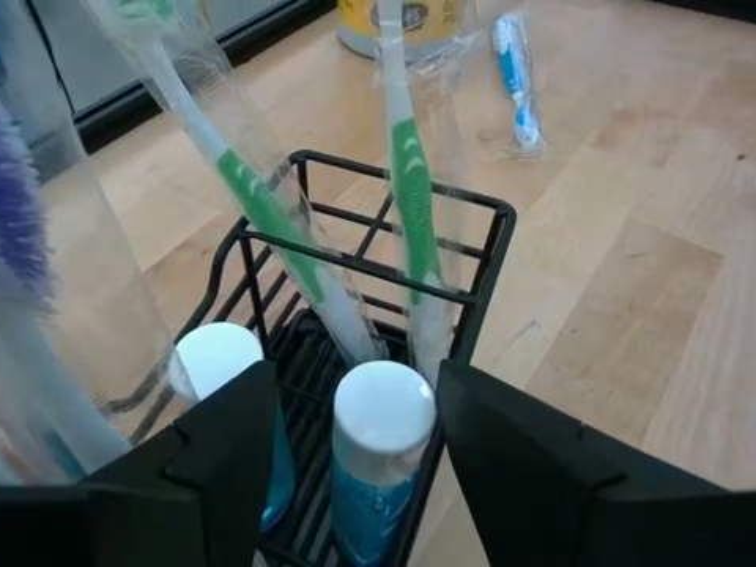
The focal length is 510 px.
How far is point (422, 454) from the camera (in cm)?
11.1
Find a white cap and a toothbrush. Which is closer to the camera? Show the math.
White cap: at (386, 410), depth ≈ 10.9 cm
Toothbrush: at (410, 167), depth ≈ 14.2 cm
Depths: 10.9 < 14.2
Answer: white cap
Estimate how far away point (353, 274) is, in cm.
26.5
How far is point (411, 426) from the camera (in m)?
0.107
